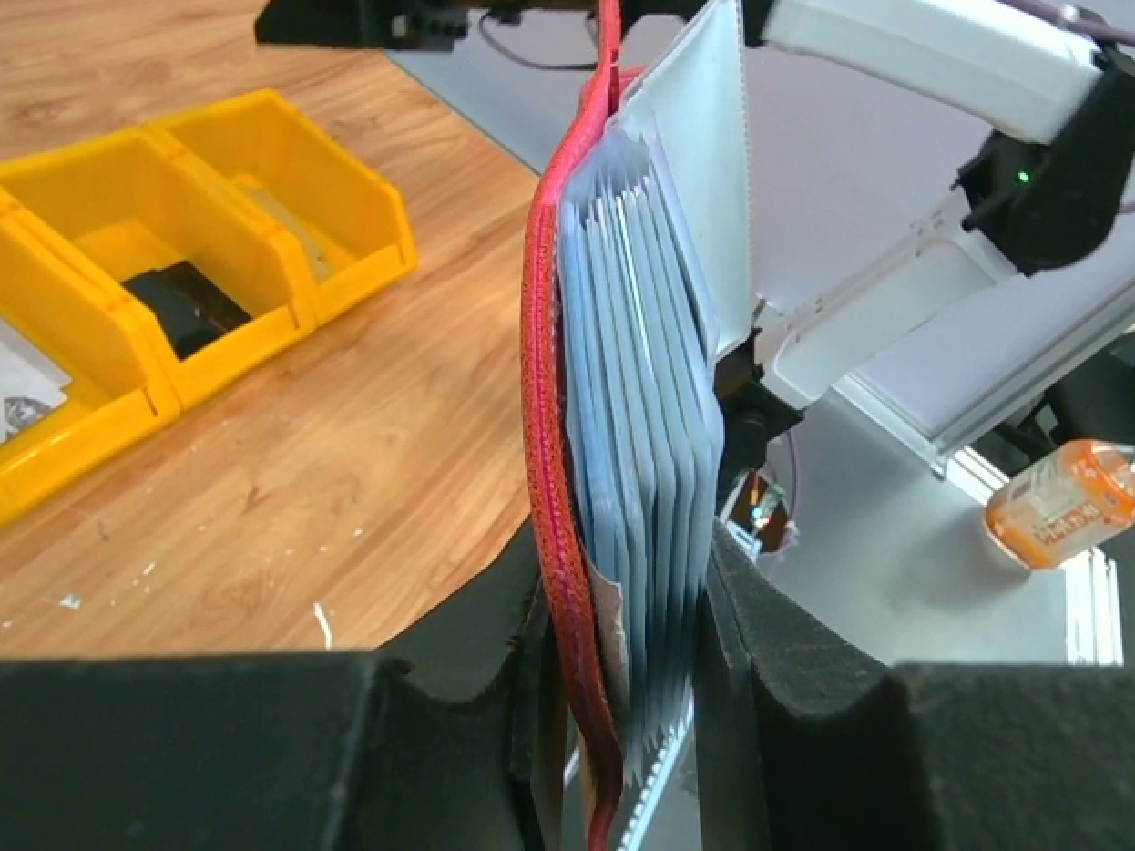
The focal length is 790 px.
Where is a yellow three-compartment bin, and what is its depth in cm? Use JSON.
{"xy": [219, 190], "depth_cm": 55.4}
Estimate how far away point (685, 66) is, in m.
0.119
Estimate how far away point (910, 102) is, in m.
0.774
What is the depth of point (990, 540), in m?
0.916
